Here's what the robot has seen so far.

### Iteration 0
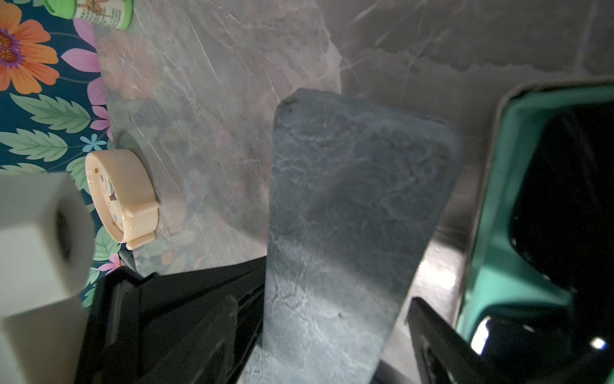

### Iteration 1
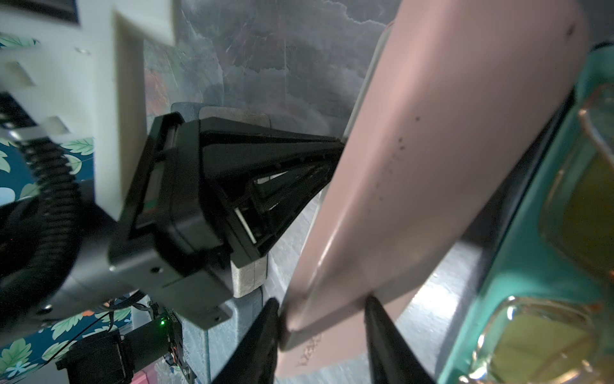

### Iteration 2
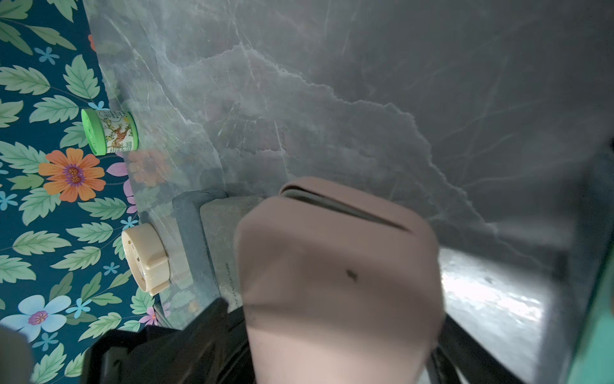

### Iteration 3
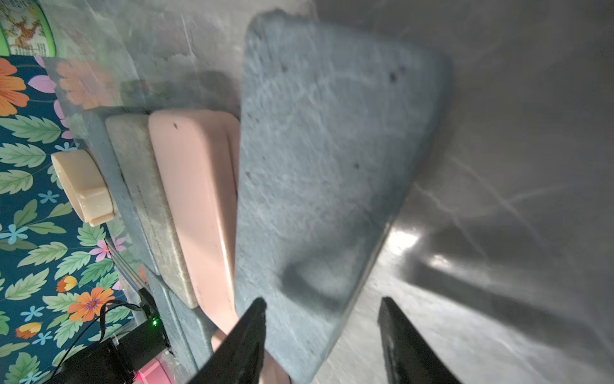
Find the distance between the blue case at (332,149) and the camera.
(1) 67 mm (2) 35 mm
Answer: 1
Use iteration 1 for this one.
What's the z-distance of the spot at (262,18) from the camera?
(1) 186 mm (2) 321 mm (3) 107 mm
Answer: 1
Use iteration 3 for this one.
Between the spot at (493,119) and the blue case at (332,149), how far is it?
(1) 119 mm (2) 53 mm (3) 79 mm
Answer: 2
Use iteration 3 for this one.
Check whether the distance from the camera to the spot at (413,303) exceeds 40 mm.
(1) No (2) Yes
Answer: 2
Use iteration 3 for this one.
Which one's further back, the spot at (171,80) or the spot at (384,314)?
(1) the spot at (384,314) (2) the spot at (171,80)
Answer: 2
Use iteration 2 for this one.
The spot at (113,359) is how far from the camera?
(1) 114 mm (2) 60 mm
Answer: 1
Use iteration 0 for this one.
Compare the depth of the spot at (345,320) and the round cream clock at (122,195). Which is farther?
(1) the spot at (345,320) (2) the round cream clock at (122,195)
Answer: 2
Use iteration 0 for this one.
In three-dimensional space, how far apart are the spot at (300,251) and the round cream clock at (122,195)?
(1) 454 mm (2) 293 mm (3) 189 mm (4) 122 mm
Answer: 2
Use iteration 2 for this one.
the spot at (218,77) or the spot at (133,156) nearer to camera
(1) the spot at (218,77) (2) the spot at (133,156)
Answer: 1
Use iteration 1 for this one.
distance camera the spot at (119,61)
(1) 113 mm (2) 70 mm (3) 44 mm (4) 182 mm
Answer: 2
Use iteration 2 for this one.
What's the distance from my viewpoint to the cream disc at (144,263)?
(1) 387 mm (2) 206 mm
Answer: 1
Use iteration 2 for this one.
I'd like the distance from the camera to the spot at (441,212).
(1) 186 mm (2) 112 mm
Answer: 2
